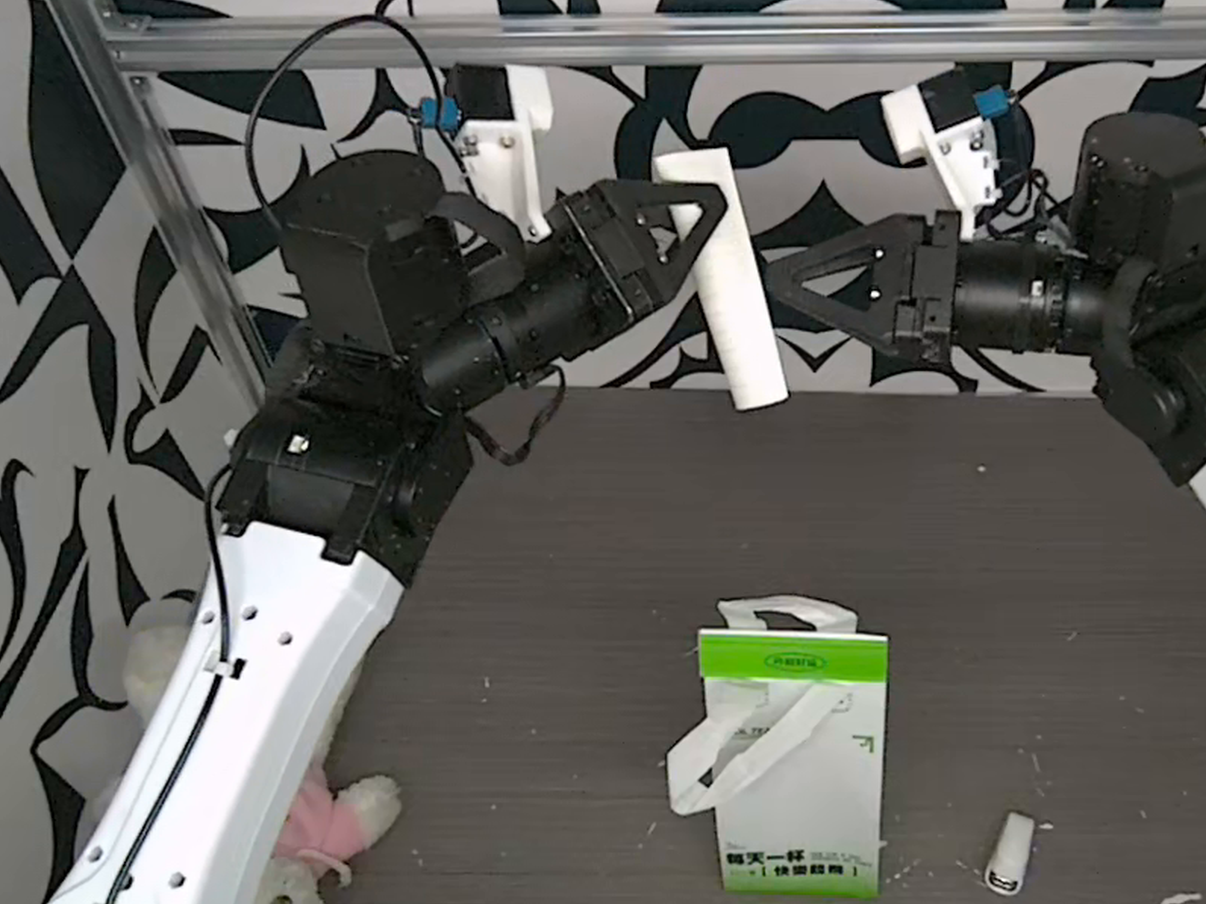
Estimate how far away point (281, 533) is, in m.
0.460
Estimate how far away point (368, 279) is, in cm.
44.9
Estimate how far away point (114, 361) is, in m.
0.994
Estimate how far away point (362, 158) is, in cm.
48.0
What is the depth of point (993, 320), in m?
0.584
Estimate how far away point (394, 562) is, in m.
0.482
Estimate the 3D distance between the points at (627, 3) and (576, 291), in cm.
49.8
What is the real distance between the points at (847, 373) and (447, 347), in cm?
78.3
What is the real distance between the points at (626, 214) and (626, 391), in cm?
69.2
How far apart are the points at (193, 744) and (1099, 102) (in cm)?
89.3
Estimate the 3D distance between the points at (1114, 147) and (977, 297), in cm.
9.8
